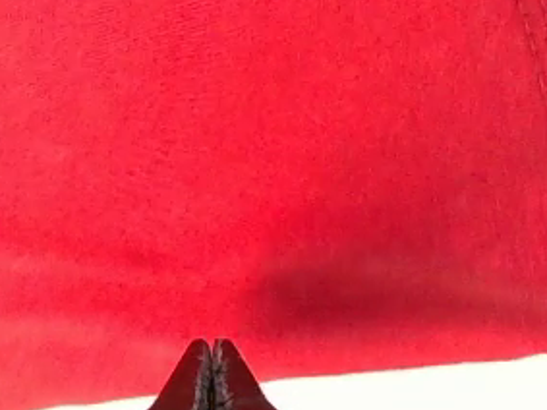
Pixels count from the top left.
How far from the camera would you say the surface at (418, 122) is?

13.2 centimetres.

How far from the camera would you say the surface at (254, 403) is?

10.7 centimetres.

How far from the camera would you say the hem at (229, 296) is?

16.1 centimetres.

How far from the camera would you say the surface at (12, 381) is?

19.3 centimetres.

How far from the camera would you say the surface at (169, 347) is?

17.1 centimetres.

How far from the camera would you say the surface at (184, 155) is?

14.6 centimetres.

